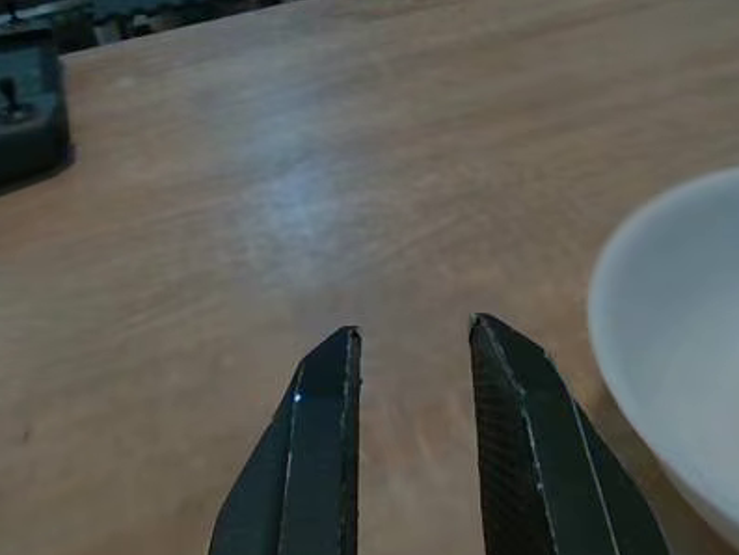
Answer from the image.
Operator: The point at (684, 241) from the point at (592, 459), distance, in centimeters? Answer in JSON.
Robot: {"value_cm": 16.1}
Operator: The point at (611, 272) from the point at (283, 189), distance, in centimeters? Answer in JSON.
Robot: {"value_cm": 18.7}
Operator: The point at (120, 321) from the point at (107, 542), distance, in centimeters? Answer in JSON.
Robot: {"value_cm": 9.9}
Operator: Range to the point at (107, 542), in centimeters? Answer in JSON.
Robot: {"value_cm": 21.4}
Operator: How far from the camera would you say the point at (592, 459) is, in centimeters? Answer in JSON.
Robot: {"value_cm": 7.7}
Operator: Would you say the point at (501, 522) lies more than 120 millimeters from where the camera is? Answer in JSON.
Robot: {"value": false}
